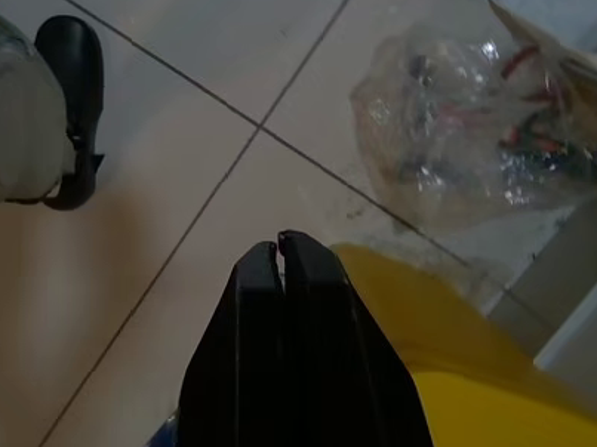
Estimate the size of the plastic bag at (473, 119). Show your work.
Actual size ≈ 22.5 cm
Endpoints: (358, 144), (580, 96)
Size in the image = √((580 - 358)² + (144 - 96)²) = 227 px
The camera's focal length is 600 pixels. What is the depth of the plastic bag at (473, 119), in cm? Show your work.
Depth = focal length · actual size / size in the image = 600 · 22.5 / 227 = 59.5 cm
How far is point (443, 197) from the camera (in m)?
0.606
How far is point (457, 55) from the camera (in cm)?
60.6
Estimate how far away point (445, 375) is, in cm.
41.0
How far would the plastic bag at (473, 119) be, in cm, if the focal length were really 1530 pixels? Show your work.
Depth = focal length · actual size / size in the image = 1530 · 22.5 / 227 = 151.7 cm
